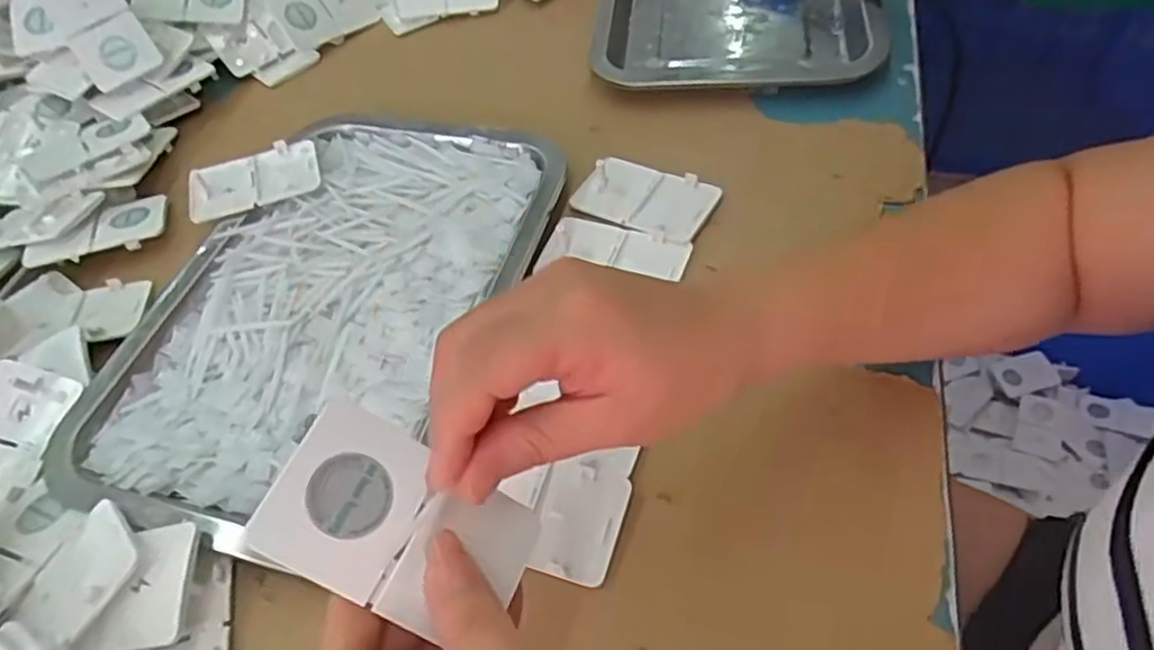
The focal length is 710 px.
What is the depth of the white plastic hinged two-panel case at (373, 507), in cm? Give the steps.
Opposite edges: (282, 467), (514, 595)
True size ≈ 8.6 cm
Size in the image = √((514 − 282)² + (595 − 467)²) = 265 px
Depth = focal length × true size / size in the image = 710 × 8.6 / 265 = 23.0 cm
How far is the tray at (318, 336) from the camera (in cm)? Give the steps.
Opposite edges: (470, 129), (147, 527)
True size ≈ 30.6 cm
Size in the image = √((470 − 147)² + (527 − 129)²) = 513 px
Depth = focal length × true size / size in the image = 710 × 30.6 / 513 = 42.4 cm
